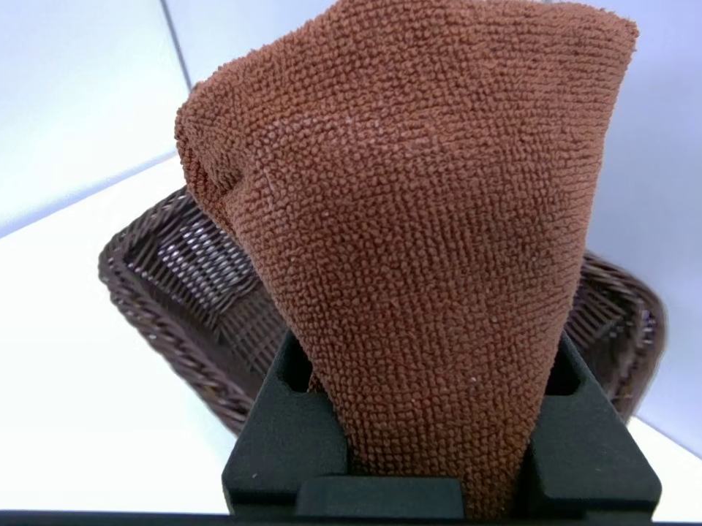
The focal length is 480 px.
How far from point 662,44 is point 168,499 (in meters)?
0.35

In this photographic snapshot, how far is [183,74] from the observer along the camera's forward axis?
1.720ft

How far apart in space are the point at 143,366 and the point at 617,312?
323 mm

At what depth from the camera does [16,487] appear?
11.84 inches

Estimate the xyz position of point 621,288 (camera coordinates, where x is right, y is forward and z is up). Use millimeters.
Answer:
(147, 251, -14)

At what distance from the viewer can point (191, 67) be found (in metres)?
0.51

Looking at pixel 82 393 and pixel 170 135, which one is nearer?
pixel 82 393

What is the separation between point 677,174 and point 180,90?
488 millimetres

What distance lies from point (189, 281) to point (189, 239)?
3.1cm

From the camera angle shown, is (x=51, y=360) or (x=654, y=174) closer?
(x=654, y=174)

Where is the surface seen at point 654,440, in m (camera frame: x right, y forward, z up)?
(0.198, 0.297, -0.116)

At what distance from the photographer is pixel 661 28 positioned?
0.614 ft

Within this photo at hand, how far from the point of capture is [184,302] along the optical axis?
0.33m

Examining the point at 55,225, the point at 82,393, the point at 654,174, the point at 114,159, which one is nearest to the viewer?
the point at 654,174

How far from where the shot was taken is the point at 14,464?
1.020 ft

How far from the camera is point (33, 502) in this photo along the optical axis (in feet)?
0.96

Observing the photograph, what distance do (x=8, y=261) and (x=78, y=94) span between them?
0.17 m

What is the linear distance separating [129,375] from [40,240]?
20.7 centimetres

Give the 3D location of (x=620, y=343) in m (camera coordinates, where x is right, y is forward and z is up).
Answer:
(0.141, 0.241, -0.042)

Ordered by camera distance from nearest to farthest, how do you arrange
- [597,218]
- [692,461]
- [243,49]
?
[597,218] → [692,461] → [243,49]

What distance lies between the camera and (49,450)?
31.7 cm

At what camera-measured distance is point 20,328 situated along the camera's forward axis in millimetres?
393

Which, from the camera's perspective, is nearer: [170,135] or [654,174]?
[654,174]
